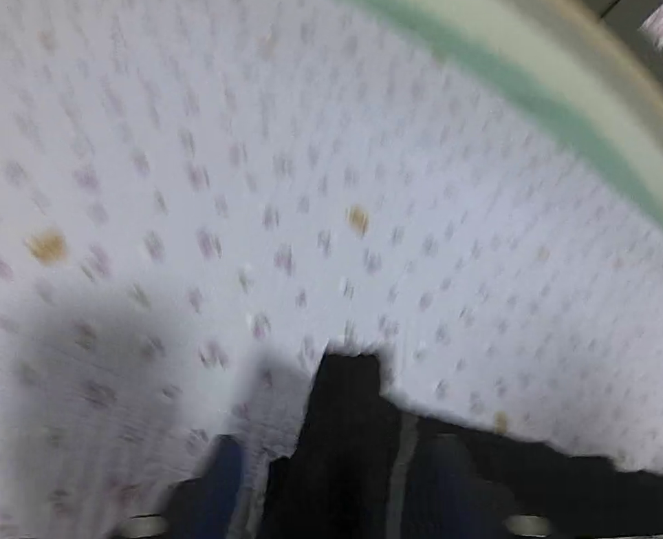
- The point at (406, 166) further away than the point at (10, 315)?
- Yes
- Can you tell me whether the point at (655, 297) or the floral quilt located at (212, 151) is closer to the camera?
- The floral quilt located at (212, 151)
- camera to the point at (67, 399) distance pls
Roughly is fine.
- 0.19 meters
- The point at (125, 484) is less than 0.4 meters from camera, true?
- Yes
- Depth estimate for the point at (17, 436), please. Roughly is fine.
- 0.17 meters
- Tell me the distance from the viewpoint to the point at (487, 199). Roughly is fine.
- 0.45 meters
